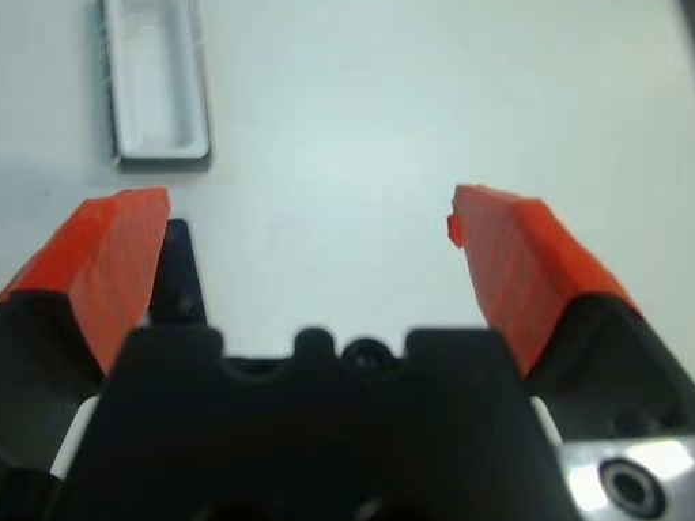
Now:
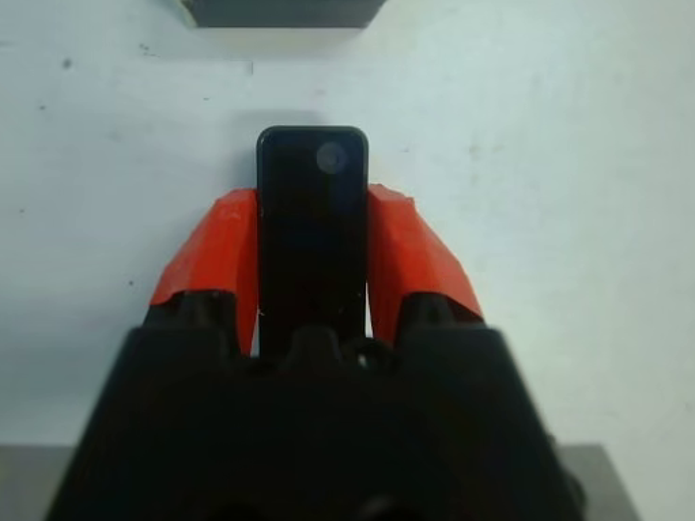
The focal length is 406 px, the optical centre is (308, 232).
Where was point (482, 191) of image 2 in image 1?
[274, 248]
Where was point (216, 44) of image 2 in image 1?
[130, 181]
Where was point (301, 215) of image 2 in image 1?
[176, 262]
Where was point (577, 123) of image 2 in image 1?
[317, 213]
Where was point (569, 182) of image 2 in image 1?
[318, 242]
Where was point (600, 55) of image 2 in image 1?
[323, 182]
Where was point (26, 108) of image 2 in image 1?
[20, 214]
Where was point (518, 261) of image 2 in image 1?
[298, 284]
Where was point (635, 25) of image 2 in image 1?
[338, 168]
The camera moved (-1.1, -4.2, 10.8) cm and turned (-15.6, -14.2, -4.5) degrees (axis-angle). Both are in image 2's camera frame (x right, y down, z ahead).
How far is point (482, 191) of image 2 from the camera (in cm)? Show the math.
In image 1: (274, 248)
Lens distortion: small
Corrected for the turn = (274, 248) rotated by (15.6, 14.2, 4.5) degrees = (380, 136)
Disparity in x = 380 - 482 = -102 px
Pixels from centre = 380 - 308 = 72 px
Depth = (focal length * move right - pixels from centre * move ahead) / disparity = (406 * (-1.1) - 72 * 10.8) / (-102) = (-446.6 - 777.6) / (-102) = -1224.2 / (-102) = 12.0 cm
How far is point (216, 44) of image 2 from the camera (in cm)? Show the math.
In image 1: (130, 181)
Lens distortion: small
Corrected for the turn = (130, 181) rotated by (15.6, 14.2, 4.5) degrees = (241, 59)
Disparity in x = 241 - 216 = 25 px
Pixels from centre = 241 - 308 = -67 px
Depth = (focal length * move right - pixels from centre * move ahead) / disparity = (406 * (-1.1) - (-67) * 10.8) / 25 = (-446.6 - (-723.6)) / 25 = 277 / 25 = 11.1 cm
